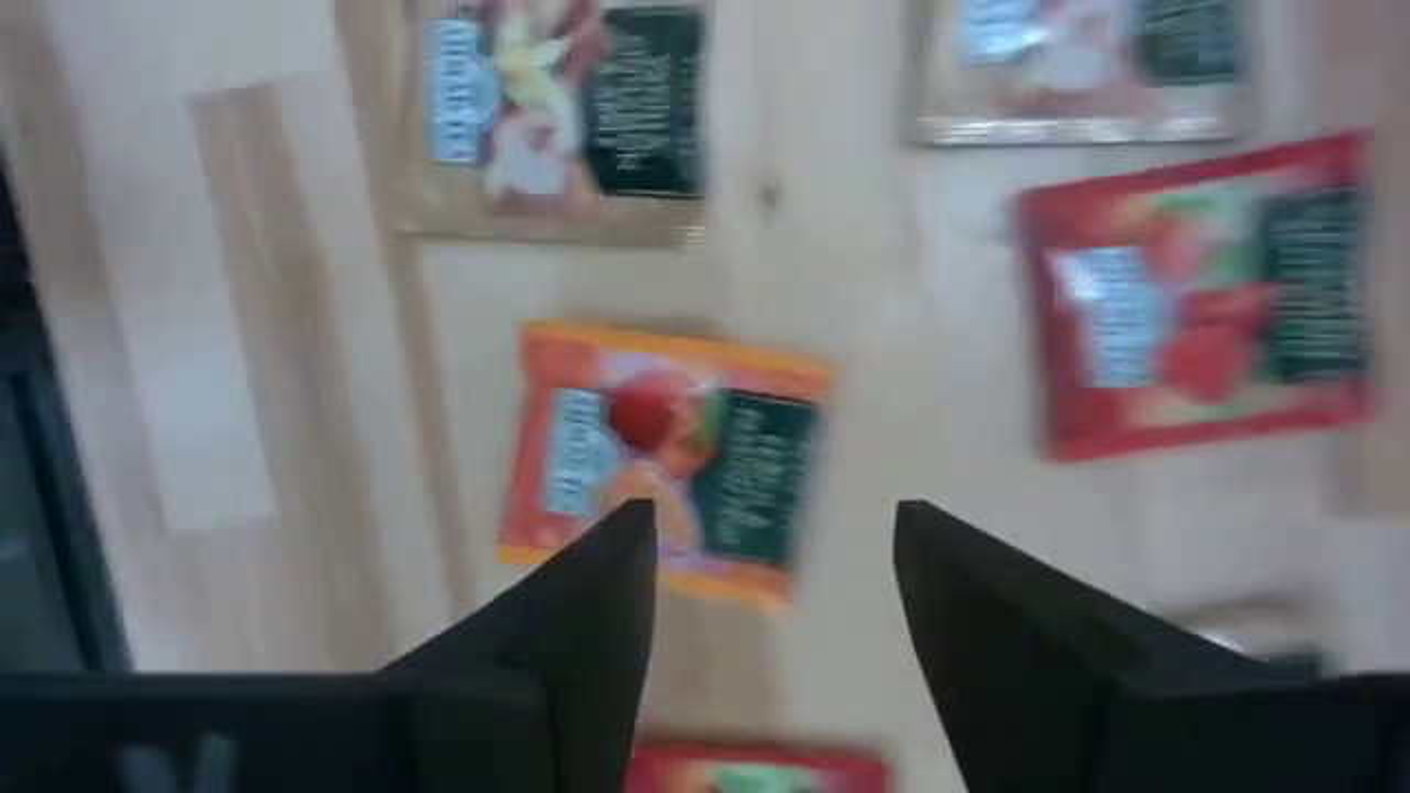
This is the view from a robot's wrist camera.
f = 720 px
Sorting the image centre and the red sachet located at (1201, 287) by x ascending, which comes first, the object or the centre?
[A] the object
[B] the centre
B
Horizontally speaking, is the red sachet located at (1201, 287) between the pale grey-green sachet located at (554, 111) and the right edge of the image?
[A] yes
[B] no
A
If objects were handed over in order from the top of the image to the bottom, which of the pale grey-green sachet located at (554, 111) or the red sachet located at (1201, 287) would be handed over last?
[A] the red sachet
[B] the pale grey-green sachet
A
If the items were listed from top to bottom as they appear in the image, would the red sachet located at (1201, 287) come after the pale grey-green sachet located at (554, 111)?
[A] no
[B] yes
B
